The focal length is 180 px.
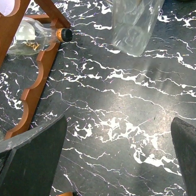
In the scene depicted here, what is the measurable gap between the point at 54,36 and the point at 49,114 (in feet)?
0.59

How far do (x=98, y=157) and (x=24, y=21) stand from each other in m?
0.37

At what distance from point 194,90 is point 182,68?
0.161 feet

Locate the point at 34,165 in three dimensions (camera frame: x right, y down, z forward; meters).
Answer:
(-0.034, 0.037, 0.100)

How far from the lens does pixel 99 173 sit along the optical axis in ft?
1.04

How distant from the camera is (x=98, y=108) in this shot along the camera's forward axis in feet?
1.18

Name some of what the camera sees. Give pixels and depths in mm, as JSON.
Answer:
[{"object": "capped bottle", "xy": [28, 37], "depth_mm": 488}]

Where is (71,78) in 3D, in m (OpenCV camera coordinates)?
(-0.059, -0.045, 0.416)

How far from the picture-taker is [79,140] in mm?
354

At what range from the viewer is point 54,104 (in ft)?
1.35

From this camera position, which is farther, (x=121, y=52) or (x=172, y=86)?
(x=121, y=52)

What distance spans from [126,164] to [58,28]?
35.6 cm

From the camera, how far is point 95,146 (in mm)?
336

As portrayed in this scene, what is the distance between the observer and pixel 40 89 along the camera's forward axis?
431mm

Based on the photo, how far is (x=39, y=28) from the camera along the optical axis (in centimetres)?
45.8

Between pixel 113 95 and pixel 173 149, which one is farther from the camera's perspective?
pixel 113 95

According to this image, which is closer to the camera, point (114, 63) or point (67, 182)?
point (67, 182)

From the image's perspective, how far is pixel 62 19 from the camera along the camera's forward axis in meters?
0.45
